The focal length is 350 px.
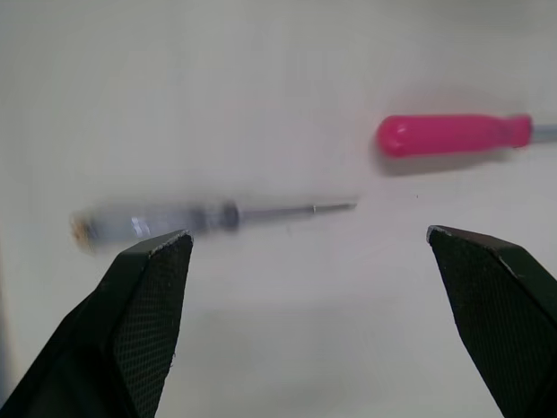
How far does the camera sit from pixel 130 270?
0.226 ft

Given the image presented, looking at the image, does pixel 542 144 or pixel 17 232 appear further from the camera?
pixel 542 144

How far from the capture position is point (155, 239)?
8.9 centimetres

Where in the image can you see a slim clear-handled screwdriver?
(148, 222)

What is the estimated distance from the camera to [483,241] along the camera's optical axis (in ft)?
0.26

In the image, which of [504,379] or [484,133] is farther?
[484,133]

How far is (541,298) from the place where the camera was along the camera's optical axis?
6.1 cm

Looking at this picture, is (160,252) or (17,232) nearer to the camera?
(160,252)

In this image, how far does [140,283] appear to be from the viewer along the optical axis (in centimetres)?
6.7

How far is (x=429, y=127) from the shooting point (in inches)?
6.61

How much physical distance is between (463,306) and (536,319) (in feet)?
0.08

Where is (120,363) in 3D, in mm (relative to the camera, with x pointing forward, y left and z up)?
(58, 26, -26)

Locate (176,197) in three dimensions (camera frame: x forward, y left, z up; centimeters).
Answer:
(16.3, 4.7, 0.5)

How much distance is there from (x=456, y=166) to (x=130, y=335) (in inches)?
7.26

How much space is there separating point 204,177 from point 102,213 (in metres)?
0.05

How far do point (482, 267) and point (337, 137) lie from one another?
11.2cm

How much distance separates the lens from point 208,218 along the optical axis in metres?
0.17

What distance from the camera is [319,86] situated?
6.63 inches
